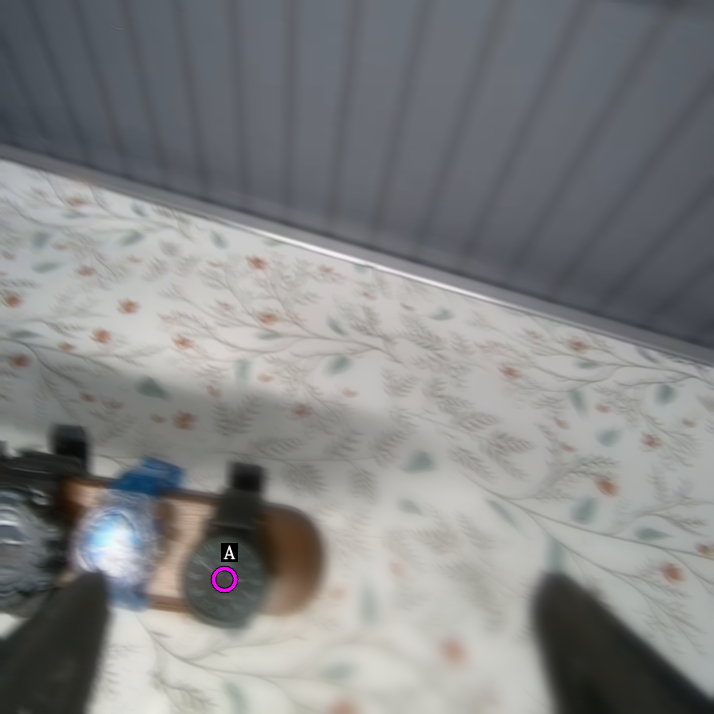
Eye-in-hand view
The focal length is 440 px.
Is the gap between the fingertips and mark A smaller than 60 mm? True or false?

False.

